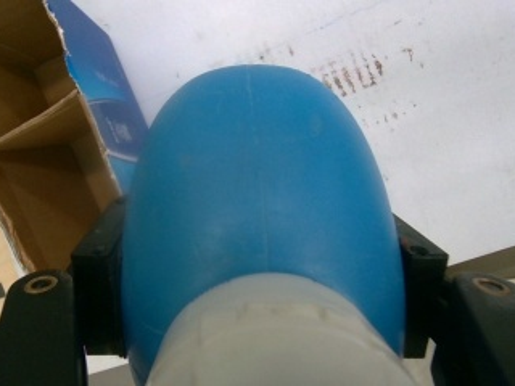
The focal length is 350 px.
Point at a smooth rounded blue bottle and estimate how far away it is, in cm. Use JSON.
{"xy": [258, 198], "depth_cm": 7.1}
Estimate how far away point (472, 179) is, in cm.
38.3
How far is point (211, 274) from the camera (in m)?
0.068
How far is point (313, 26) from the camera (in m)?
0.372
